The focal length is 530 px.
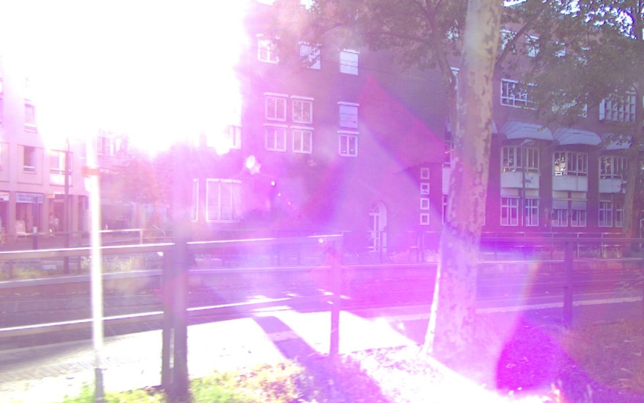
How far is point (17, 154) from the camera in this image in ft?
113

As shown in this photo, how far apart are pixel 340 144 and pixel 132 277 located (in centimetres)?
2718

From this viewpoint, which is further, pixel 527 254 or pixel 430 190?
pixel 430 190

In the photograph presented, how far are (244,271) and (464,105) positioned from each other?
29.7ft

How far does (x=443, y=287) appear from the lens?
476cm

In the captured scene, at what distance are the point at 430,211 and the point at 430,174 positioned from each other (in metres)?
2.44

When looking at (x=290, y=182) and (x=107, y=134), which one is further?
(x=107, y=134)

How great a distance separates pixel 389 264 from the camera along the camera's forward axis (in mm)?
15230

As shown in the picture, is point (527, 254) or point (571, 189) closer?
point (527, 254)

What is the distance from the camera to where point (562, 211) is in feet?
142

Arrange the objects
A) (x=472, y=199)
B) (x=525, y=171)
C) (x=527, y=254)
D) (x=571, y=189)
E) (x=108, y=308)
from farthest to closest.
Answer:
(x=571, y=189)
(x=525, y=171)
(x=527, y=254)
(x=108, y=308)
(x=472, y=199)

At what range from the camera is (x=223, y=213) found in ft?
97.8

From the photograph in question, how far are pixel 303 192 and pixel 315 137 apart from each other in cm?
341

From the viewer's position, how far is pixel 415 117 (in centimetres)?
3534

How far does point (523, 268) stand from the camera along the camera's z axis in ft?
57.7

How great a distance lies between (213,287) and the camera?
11.8 meters

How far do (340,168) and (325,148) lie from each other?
5.45ft

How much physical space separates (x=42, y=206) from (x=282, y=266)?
94.6ft

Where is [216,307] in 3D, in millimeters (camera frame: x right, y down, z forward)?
(-1802, 1740, 8945)

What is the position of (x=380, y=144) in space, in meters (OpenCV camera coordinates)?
(3.87, -3.62, 35.27)

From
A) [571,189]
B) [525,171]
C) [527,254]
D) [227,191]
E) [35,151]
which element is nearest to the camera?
[527,254]

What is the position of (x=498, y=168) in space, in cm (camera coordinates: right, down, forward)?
(1320, -237, 4000)

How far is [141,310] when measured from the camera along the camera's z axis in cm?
835
